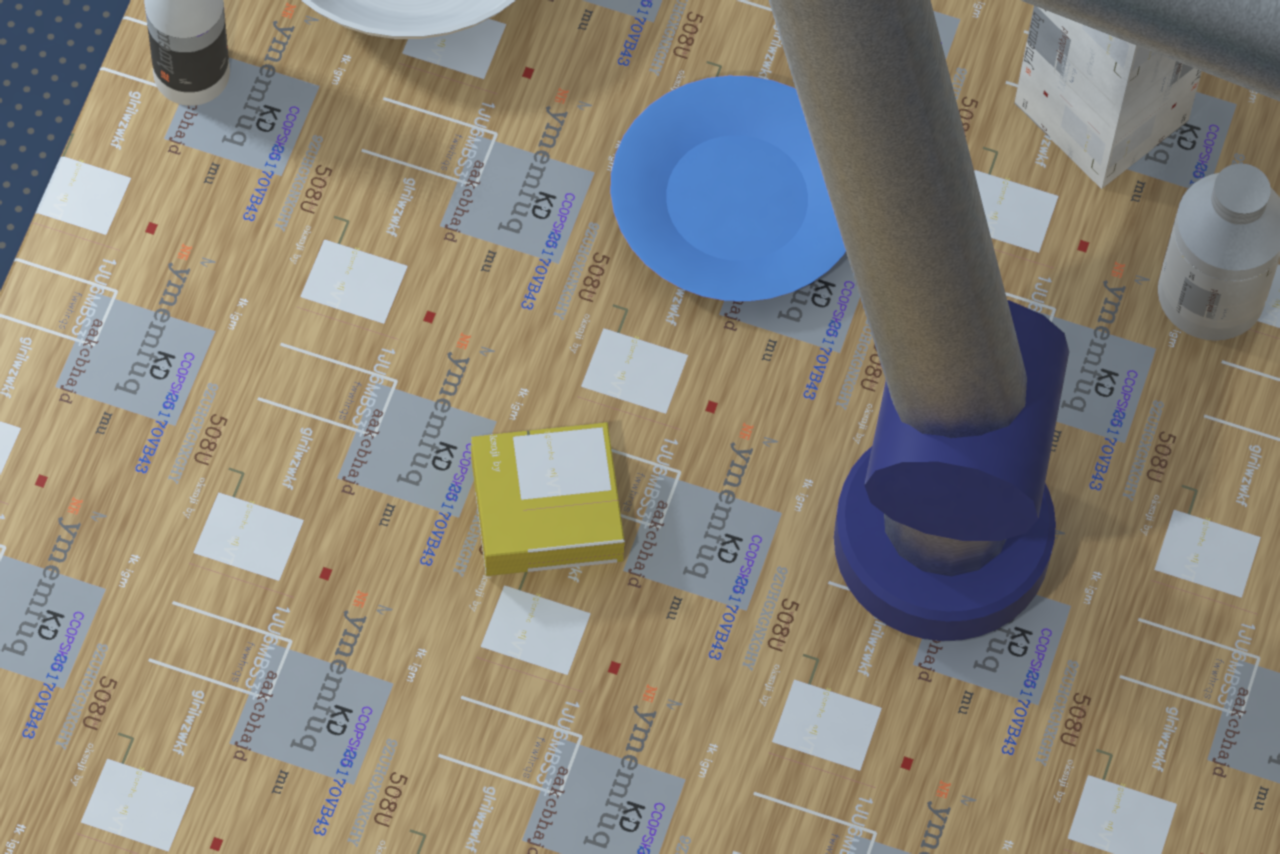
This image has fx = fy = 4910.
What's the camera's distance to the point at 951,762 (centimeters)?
260 centimeters.
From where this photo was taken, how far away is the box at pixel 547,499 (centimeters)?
262 centimeters.
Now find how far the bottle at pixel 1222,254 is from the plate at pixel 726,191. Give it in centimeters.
29 centimeters.
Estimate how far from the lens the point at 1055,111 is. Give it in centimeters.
273 centimeters.
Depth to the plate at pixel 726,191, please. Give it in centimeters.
273 centimeters.
